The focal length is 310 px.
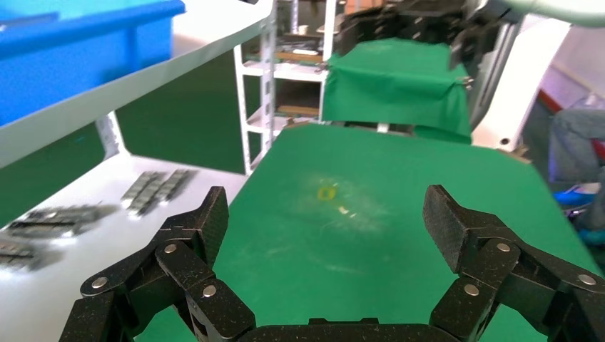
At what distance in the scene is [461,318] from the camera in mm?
76

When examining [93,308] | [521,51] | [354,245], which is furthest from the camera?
[521,51]

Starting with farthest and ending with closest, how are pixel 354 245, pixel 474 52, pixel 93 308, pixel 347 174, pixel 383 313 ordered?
pixel 347 174 → pixel 354 245 → pixel 383 313 → pixel 474 52 → pixel 93 308

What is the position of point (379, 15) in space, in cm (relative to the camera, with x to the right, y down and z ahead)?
(8.1, -16.9, 32.6)

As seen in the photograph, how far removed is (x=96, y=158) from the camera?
2.035 m

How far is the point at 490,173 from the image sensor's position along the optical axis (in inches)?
26.53

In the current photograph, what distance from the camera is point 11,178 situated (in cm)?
184.0

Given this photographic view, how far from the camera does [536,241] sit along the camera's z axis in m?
0.517

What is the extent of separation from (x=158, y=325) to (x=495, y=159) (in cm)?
74.8

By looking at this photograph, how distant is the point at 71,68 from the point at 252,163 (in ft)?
5.853

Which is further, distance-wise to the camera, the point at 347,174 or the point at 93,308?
the point at 347,174

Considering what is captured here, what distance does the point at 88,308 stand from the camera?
0.268ft

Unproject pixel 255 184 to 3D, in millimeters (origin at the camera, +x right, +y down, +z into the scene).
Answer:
(-92, 20, 601)

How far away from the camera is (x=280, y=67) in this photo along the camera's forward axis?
5.120ft

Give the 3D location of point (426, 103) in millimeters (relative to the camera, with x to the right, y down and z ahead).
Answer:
(516, -299, 1298)

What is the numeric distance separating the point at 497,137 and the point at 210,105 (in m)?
2.172

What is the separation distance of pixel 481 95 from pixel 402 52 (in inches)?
26.03

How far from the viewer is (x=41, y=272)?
1.746ft

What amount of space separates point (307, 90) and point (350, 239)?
5.502ft

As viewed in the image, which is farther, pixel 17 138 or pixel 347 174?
pixel 347 174

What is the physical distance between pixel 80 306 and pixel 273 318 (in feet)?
1.121

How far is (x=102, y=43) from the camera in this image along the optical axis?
247 mm
